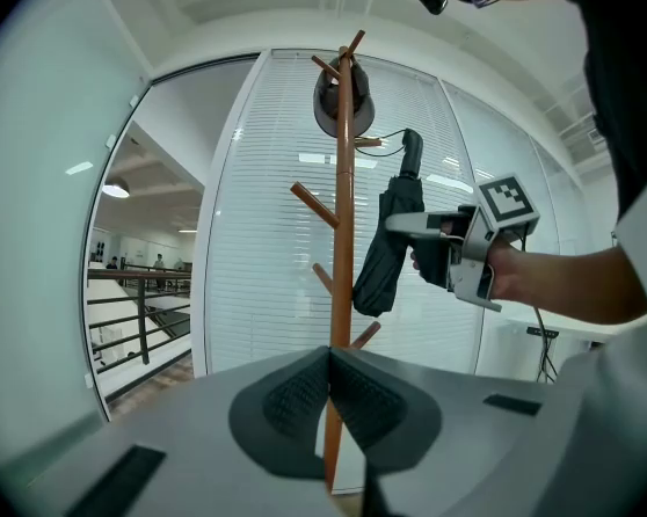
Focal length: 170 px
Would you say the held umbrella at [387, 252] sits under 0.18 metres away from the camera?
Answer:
No
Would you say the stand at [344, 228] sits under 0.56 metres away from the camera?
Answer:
Yes
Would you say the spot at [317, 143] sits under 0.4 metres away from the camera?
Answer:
No
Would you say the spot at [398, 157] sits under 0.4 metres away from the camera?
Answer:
No
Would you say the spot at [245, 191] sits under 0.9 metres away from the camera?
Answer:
Yes
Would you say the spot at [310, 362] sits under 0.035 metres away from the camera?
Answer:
No
